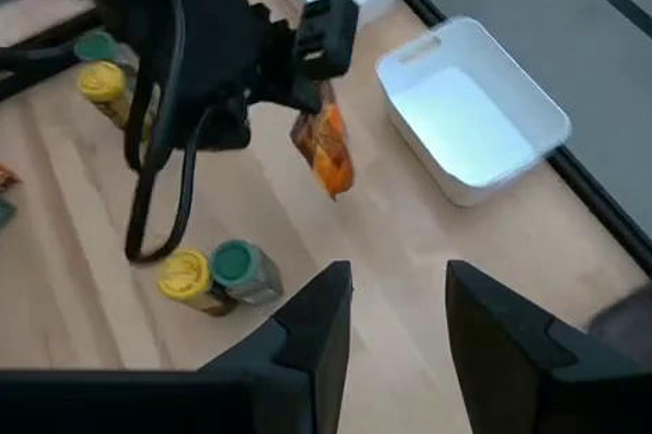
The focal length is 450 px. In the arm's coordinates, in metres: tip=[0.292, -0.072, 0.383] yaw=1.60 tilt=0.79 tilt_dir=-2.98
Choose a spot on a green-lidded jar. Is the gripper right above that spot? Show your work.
Green-lidded jar: pixel (245, 274)
Going straight down, the gripper lands at: (413, 372)
Offset right in the image ≈ -0.145 m
Offset up in the image ≈ 0.078 m
Image right, in the arm's axes = (cos(yaw), sin(yaw)) = (cos(1.60), sin(1.60)) = (-0.029, 1.000)
Image up, in the arm's axes = (-sin(yaw), cos(yaw)) = (-1.000, -0.029)
Move = offset right · image right + offset up · image up = -0.145 · (-0.029, 1.000) + 0.078 · (-1.000, -0.029) = (-0.074, -0.147) m
Target = tip + move = (0.292, -0.072) + (-0.074, -0.147) = (0.218, -0.219) m
Length of the move = √((-0.074)² + (-0.147)²) = 0.165 m
Lined up (within 0.02 m)? 0.165 ≥ 0.02, so no
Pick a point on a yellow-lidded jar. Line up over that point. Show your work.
Yellow-lidded jar: pixel (187, 285)
Going straight down, the gripper lands at: (413, 372)
Offset right in the image ≈ -0.199 m
Offset up in the image ≈ 0.069 m
Image right, in the arm's axes = (cos(yaw), sin(yaw)) = (cos(1.60), sin(1.60)) = (-0.029, 1.000)
Image up, in the arm's axes = (-sin(yaw), cos(yaw)) = (-1.000, -0.029)
Move = offset right · image right + offset up · image up = -0.199 · (-0.029, 1.000) + 0.069 · (-1.000, -0.029) = (-0.063, -0.201) m
Target = tip + move = (0.292, -0.072) + (-0.063, -0.201) = (0.229, -0.273) m
Length of the move = √((-0.063)² + (-0.201)²) = 0.211 m
Lined up to begin with (within 0.02 m)? 0.211 ≥ 0.02, so no
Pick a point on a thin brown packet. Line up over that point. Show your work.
Thin brown packet: pixel (319, 130)
Going straight down, the gripper lands at: (413, 372)
Offset right in the image ≈ -0.072 m
Offset up in the image ≈ 0.198 m
Image right, in the arm's axes = (cos(yaw), sin(yaw)) = (cos(1.60), sin(1.60)) = (-0.029, 1.000)
Image up, in the arm's axes = (-sin(yaw), cos(yaw)) = (-1.000, -0.029)
Move = offset right · image right + offset up · image up = -0.072 · (-0.029, 1.000) + 0.198 · (-1.000, -0.029) = (-0.196, -0.078) m
Target = tip + move = (0.292, -0.072) + (-0.196, -0.078) = (0.096, -0.150) m
Length of the move = √((-0.196)² + (-0.078)²) = 0.211 m
Lined up to begin with (within 0.02 m)? 0.211 ≥ 0.02, so no
